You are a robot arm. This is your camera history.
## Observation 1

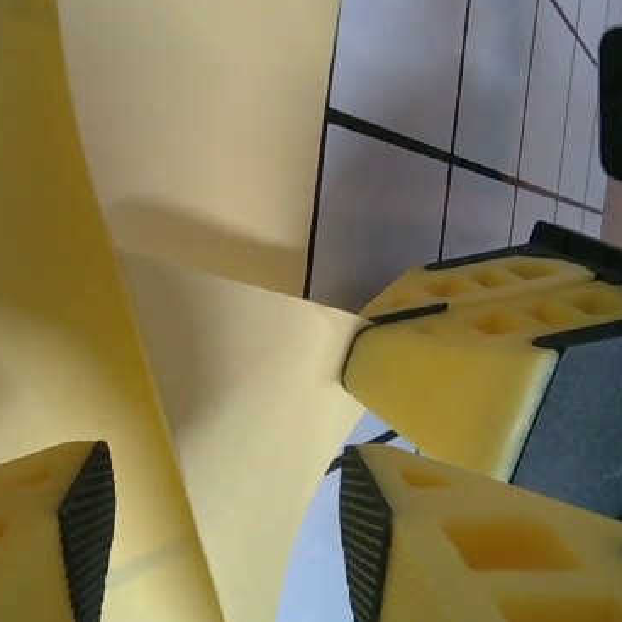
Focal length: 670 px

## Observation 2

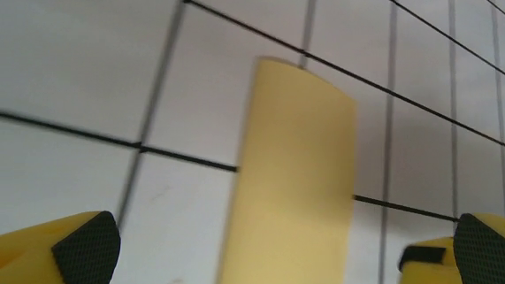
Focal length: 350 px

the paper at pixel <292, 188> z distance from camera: 0.244 m
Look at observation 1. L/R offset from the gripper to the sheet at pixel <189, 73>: Left 0.007 m
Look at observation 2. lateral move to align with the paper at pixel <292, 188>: Right 0.005 m
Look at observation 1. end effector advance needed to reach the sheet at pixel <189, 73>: 0.062 m
